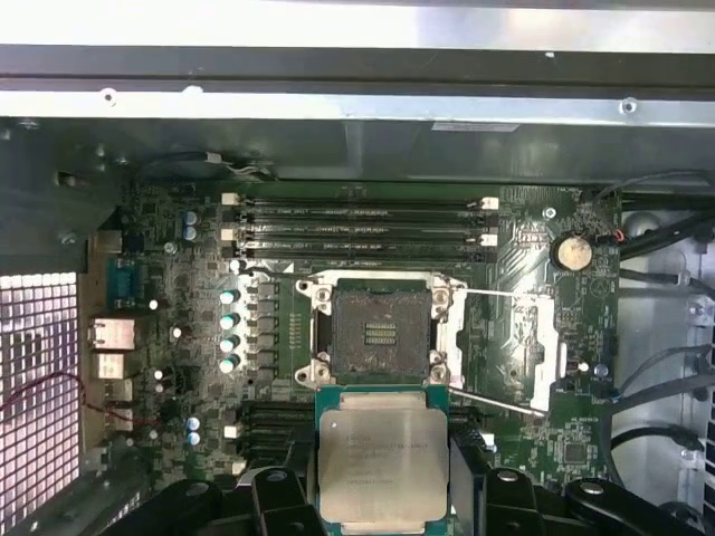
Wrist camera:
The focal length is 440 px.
Farther one, the bare socket @ (380,336) or pixel (333,160)? Use a full sentence.
Between the bare socket @ (380,336) and pixel (333,160), the object deeper in the scene is the bare socket @ (380,336).
If I'm looking through this camera, how far away is pixel (467,37)? Measure in mm. No need to be exact. Use a full sentence.
From the lens, pixel (467,37) is about 114 mm away.
Tell me if pixel (467,116) is nearer to the camera than 50 mm.
no
In the actual world, the bare socket @ (380,336) is how far from pixel (467,116)? Measure in mm. No need to be exact. Use a full sentence.
Between the bare socket @ (380,336) and pixel (467,116), the distance is 171 mm.
What's the distance between pixel (418,240) and pixel (277,281)? Measure in mm. No need to be exact. Use a full sentence.
The direct distance between pixel (418,240) and pixel (277,281) works out to 89 mm.
Depth to pixel (115,260), please. Measure in mm. No need to be exact. Use a full sentence.
Along the camera's viewing axis, pixel (115,260) is 266 mm out.
From the camera, how far is pixel (418,240)? Measure in mm. No need to be exact. Use a full sentence.
Pixel (418,240) appears at a camera distance of 266 mm.
I'd like the distance from the camera to pixel (277,281). Measure in mm. No need to be exact. Use a full sentence.
From where the picture was taken, pixel (277,281) is about 270 mm away.
